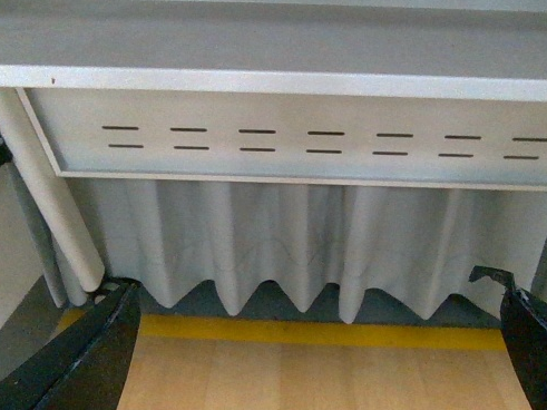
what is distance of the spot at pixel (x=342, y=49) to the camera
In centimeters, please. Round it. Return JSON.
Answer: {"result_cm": 45}
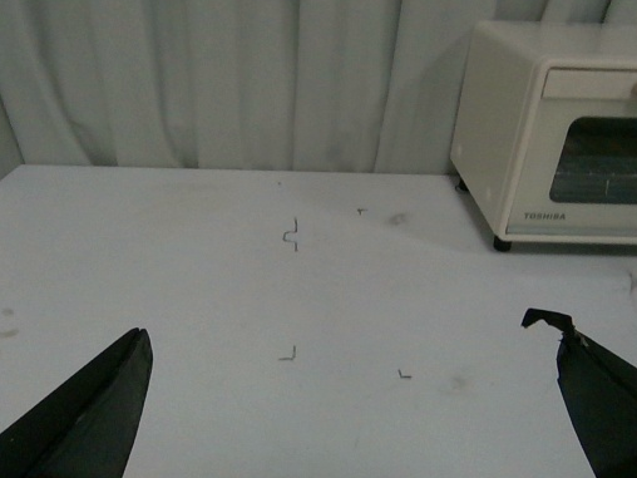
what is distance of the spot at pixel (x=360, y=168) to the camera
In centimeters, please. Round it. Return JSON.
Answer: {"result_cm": 71}
